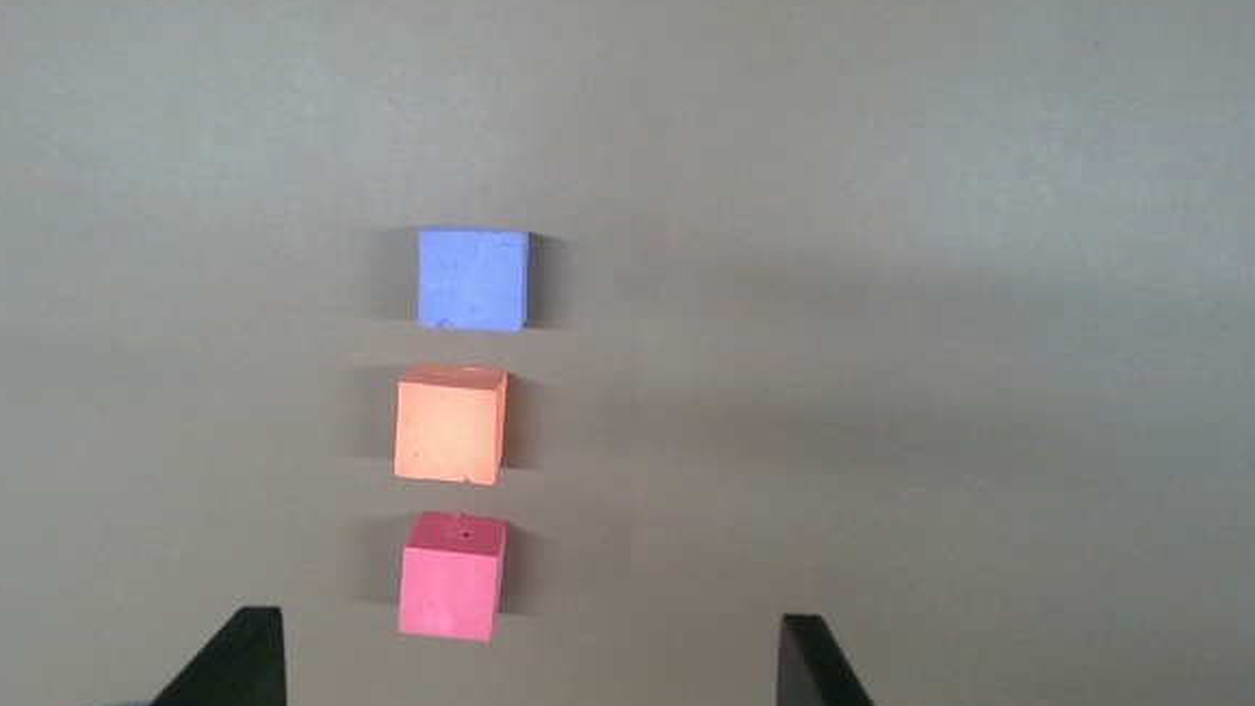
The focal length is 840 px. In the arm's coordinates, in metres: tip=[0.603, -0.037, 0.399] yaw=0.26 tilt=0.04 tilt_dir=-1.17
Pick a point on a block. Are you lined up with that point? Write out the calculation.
Block: pixel (475, 271)
Going straight down, the gripper lands at: (567, 359)
Offset right in the image ≈ -0.052 m
Offset up in the image ≈ 0.062 m
Image right, in the arm's axes = (cos(yaw), sin(yaw)) = (cos(0.26), sin(0.26)) = (0.966, 0.257)
Image up, in the arm's axes = (-sin(yaw), cos(yaw)) = (-0.257, 0.966)
Move = offset right × image right + offset up × image up = -0.052 × (0.966, 0.257) + 0.062 × (-0.257, 0.966) = (-0.066, 0.047) m
Goal = tip + move = (0.603, -0.037) + (-0.066, 0.047) = (0.537, 0.010) m
Distance to move = √((-0.066)² + 0.047²) = 0.081 m
Lined up (within 0.02 m)? 0.081 ≥ 0.02, so no
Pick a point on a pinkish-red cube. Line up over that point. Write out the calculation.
Pinkish-red cube: pixel (451, 572)
Going straight down, the gripper lands at: (567, 359)
Offset right in the image ≈ -0.075 m
Offset up in the image ≈ -0.128 m
Image right, in the arm's axes = (cos(yaw), sin(yaw)) = (cos(0.26), sin(0.26)) = (0.966, 0.257)
Image up, in the arm's axes = (-sin(yaw), cos(yaw)) = (-0.257, 0.966)
Move = offset right × image right + offset up × image up = -0.075 × (0.966, 0.257) + (-0.128) × (-0.257, 0.966) = (-0.040, -0.143) m
Goal = tip + move = (0.603, -0.037) + (-0.040, -0.143) = (0.563, -0.180) m
Distance to move = √((-0.040)² + (-0.143)²) = 0.148 m
Lined up before the move (within 0.02 m)? 0.148 ≥ 0.02, so no
